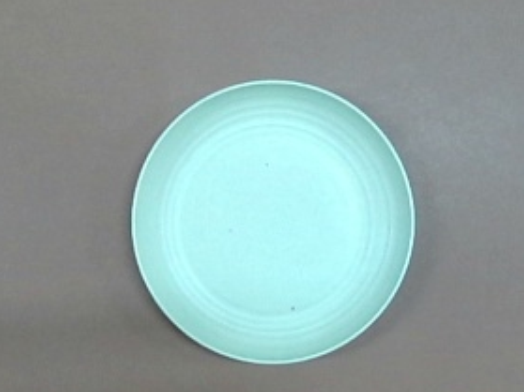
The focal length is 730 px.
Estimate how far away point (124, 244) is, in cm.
60.3
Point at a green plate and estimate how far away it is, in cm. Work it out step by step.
Location: (273, 220)
Opposite edges: (130, 223), (414, 223)
Size in the image = 414 − 130 = 284 px
Physical size ≈ 22.9 cm
Depth = focal length × physical size / size in the image = 730 × 22.9 / 284 = 58.9 cm
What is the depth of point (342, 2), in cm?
58.3
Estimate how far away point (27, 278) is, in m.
0.605
